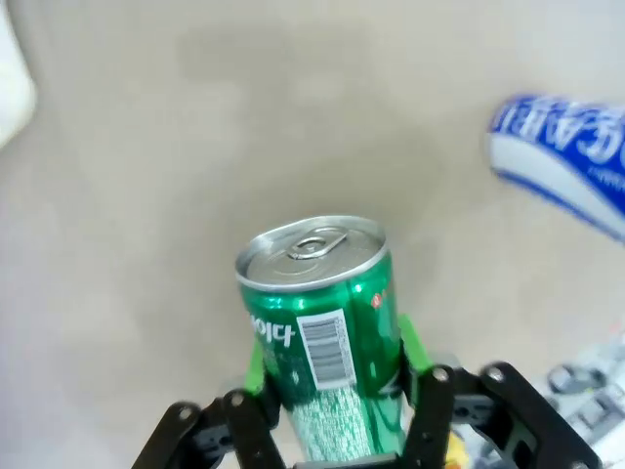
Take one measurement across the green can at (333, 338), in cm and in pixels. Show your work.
Physical span ≈ 4.5 cm
Edges: (263, 350), (398, 328)
Apparent span = √((398 − 263)² + (350 − 328)²) = 137 px
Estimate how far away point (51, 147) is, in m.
0.132
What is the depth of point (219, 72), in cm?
13.4
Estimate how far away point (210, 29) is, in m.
0.125
